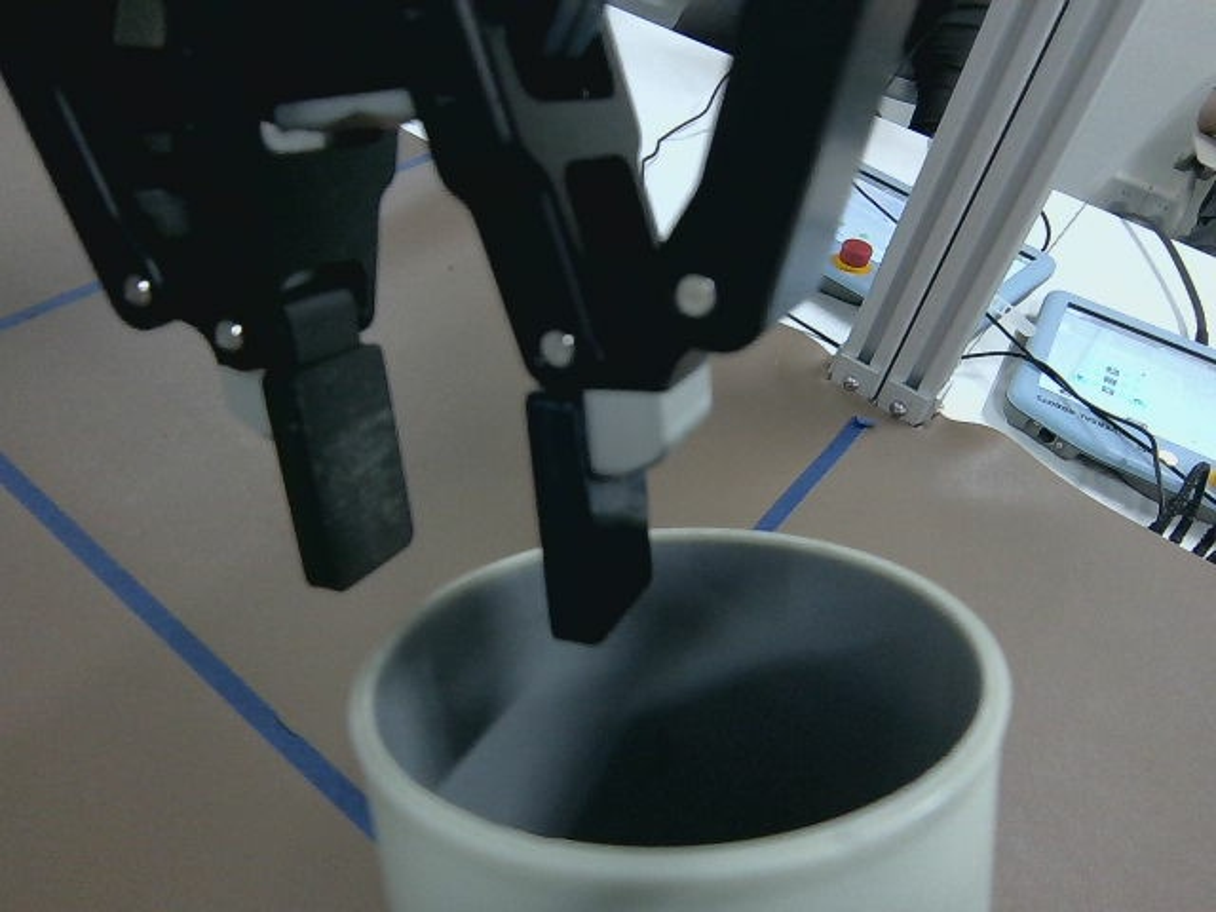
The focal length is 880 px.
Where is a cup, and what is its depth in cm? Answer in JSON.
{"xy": [779, 740], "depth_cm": 15.1}
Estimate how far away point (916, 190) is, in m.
0.47
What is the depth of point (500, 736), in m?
0.14
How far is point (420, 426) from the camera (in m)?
0.48
